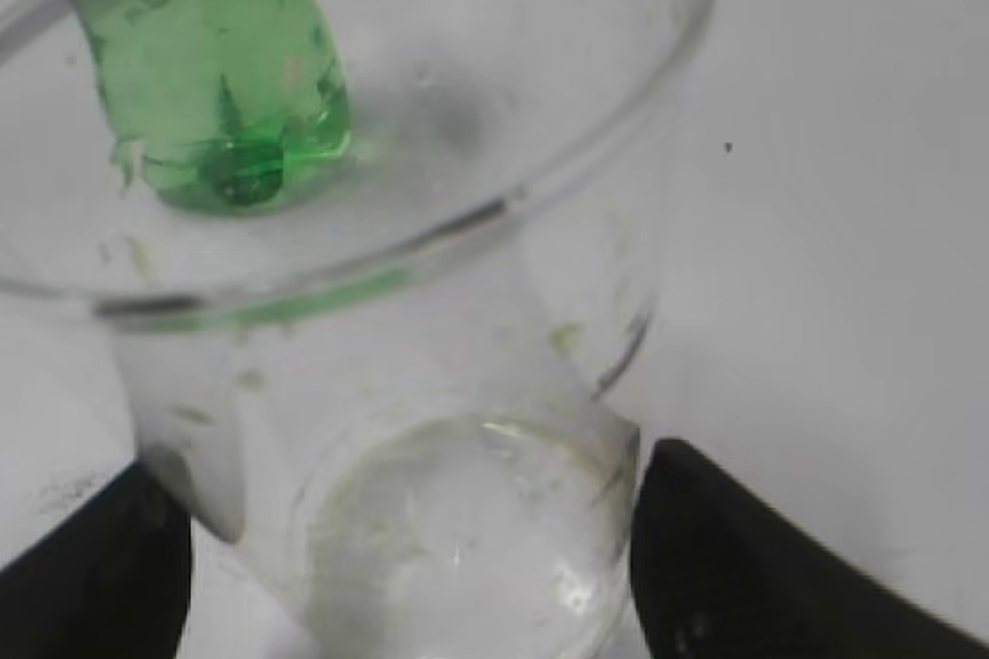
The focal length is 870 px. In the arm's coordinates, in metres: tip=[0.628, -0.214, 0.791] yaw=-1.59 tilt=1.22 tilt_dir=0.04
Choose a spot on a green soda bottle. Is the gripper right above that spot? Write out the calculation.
Green soda bottle: at (223, 93)
Where the gripper would land: (435, 601)
Offset right in the picture ~ -0.041 m
Offset up in the picture ~ 0.113 m
Picture right, in the arm's axes = (cos(yaw), sin(yaw)) = (cos(-1.59), sin(-1.59)) = (-0.019, -1.000)
Picture up, in the arm's axes = (-sin(yaw), cos(yaw)) = (1.000, -0.019)
Move = offset right * picture right + offset up * picture up = -0.041 * (-0.019, -1.000) + 0.113 * (1.000, -0.019) = (0.114, 0.039) m
New position = tip + move = (0.628, -0.214) + (0.114, 0.039) = (0.742, -0.175) m
Distance to move = sqrt(0.114**2 + 0.039**2) = 0.120 m
Lined up (within 0.02 m)? 0.120 >= 0.02, so no
